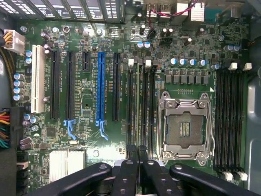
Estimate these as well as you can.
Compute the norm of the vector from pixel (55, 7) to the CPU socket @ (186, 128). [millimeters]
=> Roughly 225 millimeters in a straight line.
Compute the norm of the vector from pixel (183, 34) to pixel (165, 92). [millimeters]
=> Roughly 86 millimeters in a straight line.
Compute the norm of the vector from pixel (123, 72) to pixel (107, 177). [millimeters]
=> Roughly 152 millimeters in a straight line.
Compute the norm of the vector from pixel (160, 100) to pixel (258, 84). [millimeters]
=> Roughly 134 millimeters in a straight line.
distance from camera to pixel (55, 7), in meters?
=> Approximately 0.185 meters.
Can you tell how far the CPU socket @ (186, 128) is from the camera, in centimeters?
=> 22.3 centimeters from the camera.
